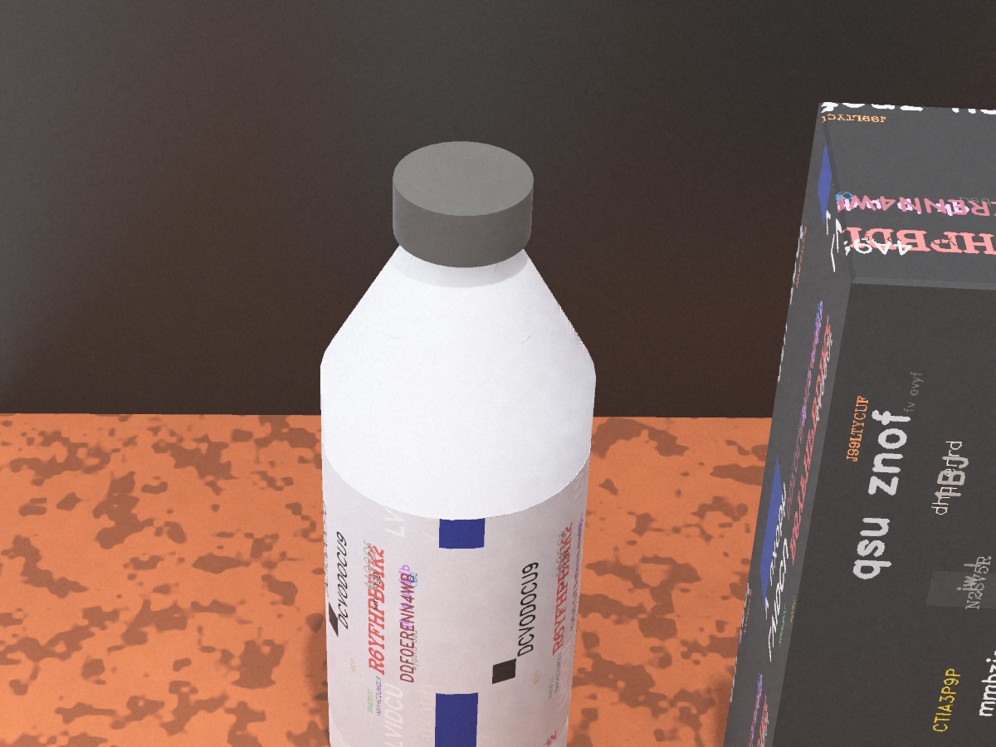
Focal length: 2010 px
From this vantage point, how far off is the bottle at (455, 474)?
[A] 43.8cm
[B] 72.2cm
A

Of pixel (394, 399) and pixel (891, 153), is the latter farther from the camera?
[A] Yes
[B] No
B

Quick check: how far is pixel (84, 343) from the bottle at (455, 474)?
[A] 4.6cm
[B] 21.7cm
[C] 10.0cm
B

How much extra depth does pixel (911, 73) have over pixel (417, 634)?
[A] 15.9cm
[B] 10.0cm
B

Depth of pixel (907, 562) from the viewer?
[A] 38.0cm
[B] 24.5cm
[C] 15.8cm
A

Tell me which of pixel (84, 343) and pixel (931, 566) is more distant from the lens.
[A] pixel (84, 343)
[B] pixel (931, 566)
A

